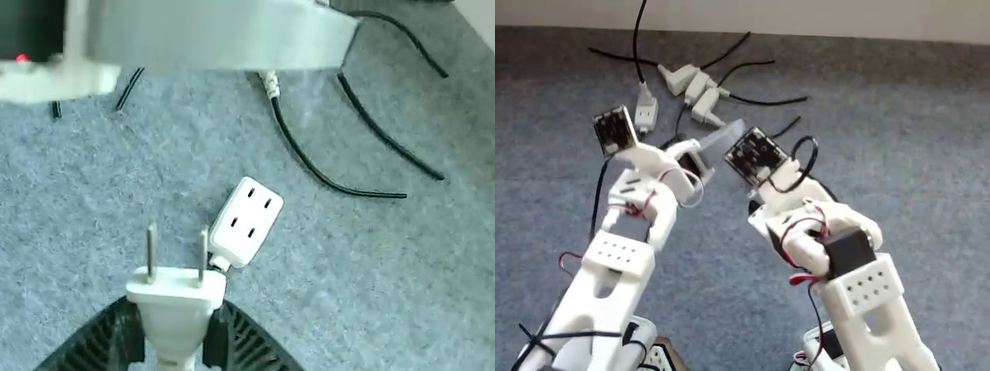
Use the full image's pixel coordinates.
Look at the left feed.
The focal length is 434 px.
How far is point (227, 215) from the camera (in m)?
0.25
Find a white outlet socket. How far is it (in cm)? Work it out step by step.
Location: (249, 218)
Opposite edges: (223, 257), (264, 187)
Size in the image = sqrt((264 - 223)^2 + (257 - 187)^2) = 81 px
True size: about 4.9 cm
Distance from the camera = focal length * true size / size in the image = 434 * 4.9 / 81 = 26.3 cm
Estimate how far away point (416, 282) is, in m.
0.30
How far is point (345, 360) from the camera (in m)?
0.27
